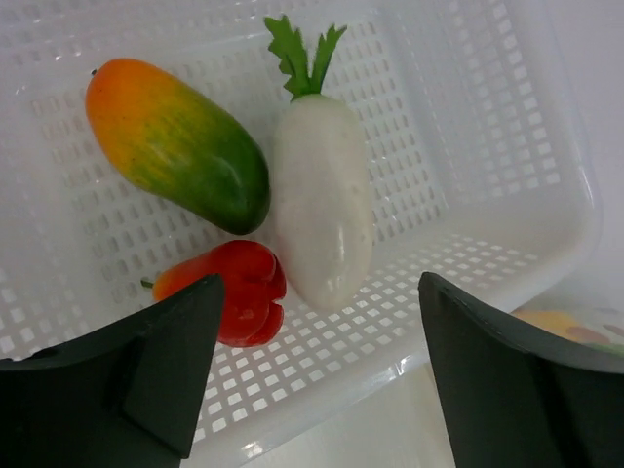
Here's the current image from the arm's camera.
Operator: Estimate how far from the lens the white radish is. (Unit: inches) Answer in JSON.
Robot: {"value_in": 8.2}
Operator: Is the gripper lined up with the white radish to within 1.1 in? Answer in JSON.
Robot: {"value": true}
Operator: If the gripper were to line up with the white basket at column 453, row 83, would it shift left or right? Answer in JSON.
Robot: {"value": "right"}
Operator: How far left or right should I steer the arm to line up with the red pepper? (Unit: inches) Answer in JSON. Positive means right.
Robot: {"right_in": -1.5}
